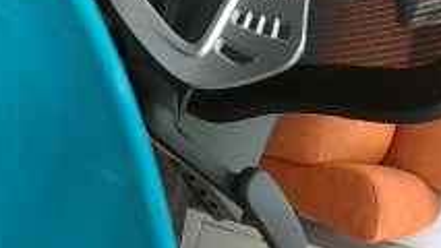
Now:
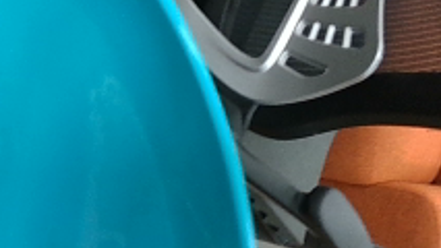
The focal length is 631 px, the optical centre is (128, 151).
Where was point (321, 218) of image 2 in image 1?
[249, 197]
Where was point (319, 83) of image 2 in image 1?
[248, 71]
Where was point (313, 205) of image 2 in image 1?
[241, 185]
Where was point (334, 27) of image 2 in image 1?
[265, 17]
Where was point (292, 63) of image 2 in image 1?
[226, 50]
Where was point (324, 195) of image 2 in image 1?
[252, 176]
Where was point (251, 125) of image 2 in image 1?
[188, 107]
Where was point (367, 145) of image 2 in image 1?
[315, 126]
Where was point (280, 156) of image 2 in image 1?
[221, 136]
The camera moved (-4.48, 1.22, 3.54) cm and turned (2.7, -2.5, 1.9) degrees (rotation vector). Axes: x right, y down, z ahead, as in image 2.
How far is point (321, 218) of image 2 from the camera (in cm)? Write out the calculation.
Match in image 1: (249, 197)
Lens distortion: small
Without the rotation = (249, 197) rotated by (-2.7, 2.5, -1.9) degrees = (280, 223)
Parallax in x = 280 - 321 = -41 px
Pixels from centre = 280 - 128 = 152 px
Depth = (focal length × move right - pixels from centre × move ahead) / parallax = (631 × (-4.48) - 152 × 3.54) / (-41) = (-2826.88 - 538.08) / (-41) = -3364.96 / (-41) = 82.1 cm
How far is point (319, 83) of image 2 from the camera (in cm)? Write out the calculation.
Match in image 1: (248, 71)
Lens distortion: small
Without the rotation = (248, 71) rotated by (-2.7, 2.5, -1.9) degrees = (274, 96)
Parallax in x = 274 - 319 = -45 px
Pixels from centre = 274 - 128 = 146 px
Depth = (focal length × move right - pixels from centre × move ahead) / parallax = (631 × (-4.48) - 146 × 3.54) / (-45) = (-2826.88 - 516.84) / (-45) = -3343.72 / (-45) = 74.3 cm
